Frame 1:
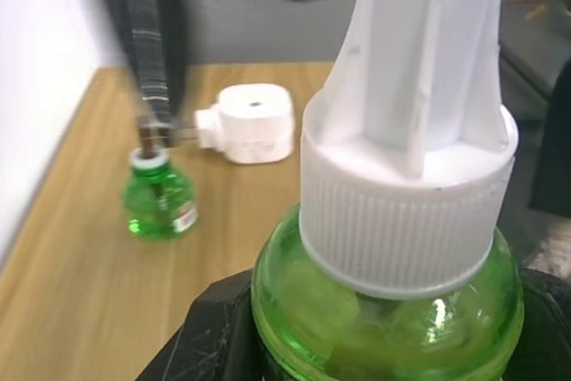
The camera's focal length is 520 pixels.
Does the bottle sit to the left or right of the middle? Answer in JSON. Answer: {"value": "left"}
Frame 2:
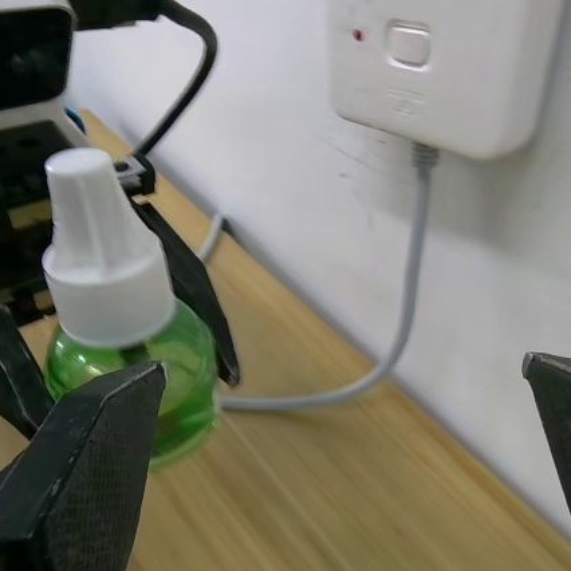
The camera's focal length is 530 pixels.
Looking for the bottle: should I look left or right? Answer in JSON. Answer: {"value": "left"}
